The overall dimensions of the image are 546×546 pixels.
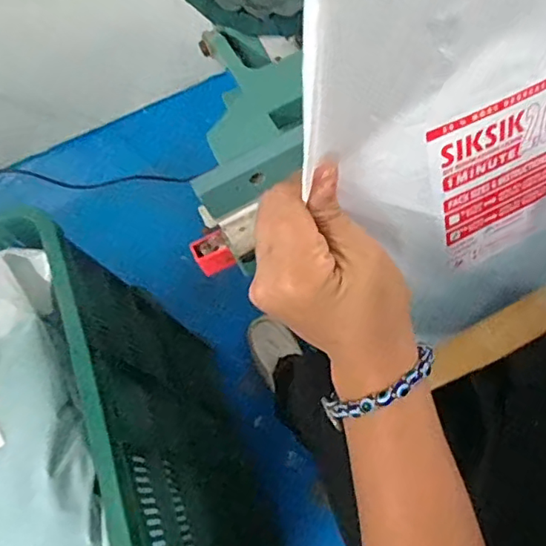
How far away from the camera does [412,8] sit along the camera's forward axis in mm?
189

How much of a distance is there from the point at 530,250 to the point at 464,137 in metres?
0.14

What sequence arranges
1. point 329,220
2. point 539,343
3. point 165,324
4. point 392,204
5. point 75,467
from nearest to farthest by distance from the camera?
1. point 329,220
2. point 392,204
3. point 539,343
4. point 75,467
5. point 165,324

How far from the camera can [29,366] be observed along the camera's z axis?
2.015 ft

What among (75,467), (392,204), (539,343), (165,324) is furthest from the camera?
(165,324)

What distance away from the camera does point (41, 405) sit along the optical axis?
59.1 centimetres

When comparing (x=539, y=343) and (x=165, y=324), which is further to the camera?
(x=165, y=324)

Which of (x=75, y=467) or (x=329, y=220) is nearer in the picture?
(x=329, y=220)

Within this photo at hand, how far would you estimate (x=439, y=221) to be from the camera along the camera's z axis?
1.012ft

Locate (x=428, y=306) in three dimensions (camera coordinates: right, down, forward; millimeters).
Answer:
(112, 22, 371)

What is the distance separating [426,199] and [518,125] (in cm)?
6.7

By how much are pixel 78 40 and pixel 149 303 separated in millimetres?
647

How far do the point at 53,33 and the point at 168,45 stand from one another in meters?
0.23

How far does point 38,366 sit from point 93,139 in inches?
33.93

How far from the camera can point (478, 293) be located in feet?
1.28

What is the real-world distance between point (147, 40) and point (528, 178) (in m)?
1.12

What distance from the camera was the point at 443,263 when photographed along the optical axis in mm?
341

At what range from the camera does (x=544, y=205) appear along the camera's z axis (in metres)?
0.33

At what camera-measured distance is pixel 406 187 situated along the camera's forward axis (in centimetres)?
28.4

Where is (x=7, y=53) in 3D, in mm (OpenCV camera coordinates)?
(-526, -457, 1149)

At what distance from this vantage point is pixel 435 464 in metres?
0.31

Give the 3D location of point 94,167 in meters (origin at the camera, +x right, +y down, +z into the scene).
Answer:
(-0.396, -0.255, 1.302)
